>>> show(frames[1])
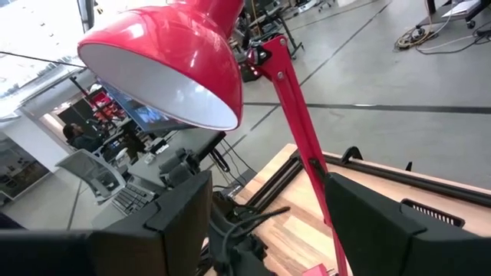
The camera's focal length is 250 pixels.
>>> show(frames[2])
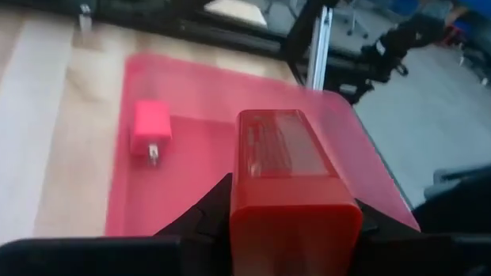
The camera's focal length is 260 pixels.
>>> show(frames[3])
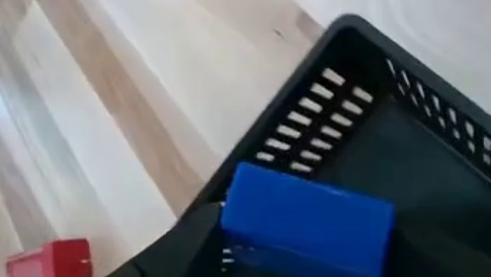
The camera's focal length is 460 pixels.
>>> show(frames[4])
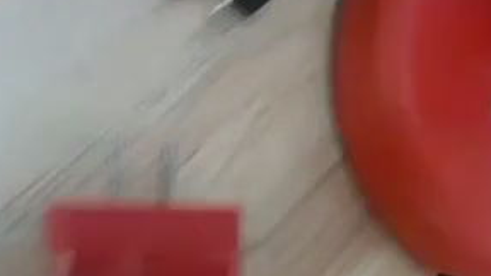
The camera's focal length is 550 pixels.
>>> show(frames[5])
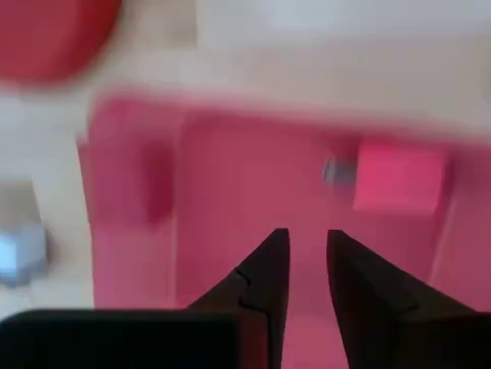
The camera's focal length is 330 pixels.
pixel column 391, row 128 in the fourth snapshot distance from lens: 17 cm.
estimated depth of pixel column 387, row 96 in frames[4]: 17 cm.
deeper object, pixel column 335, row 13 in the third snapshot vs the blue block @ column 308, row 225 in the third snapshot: Pixel column 335, row 13 in the third snapshot.
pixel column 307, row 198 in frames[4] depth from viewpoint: 18 cm.
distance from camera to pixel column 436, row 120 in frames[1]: 200 cm.
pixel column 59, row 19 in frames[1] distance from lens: 385 cm.
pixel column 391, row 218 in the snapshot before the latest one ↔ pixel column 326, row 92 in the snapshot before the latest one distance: 5 cm.
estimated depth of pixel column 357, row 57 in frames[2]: 55 cm.
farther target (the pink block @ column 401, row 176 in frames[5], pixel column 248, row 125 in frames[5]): Pixel column 248, row 125 in frames[5].
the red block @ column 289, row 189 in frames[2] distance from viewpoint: 6 cm.
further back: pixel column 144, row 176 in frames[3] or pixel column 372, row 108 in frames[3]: Pixel column 144, row 176 in frames[3].
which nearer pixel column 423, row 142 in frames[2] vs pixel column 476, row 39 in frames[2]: Pixel column 423, row 142 in frames[2].
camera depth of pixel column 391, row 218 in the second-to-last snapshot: 18 cm.
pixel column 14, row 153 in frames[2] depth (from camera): 20 cm.
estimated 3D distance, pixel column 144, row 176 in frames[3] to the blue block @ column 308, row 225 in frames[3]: 21 cm.
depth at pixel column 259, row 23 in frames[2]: 45 cm.
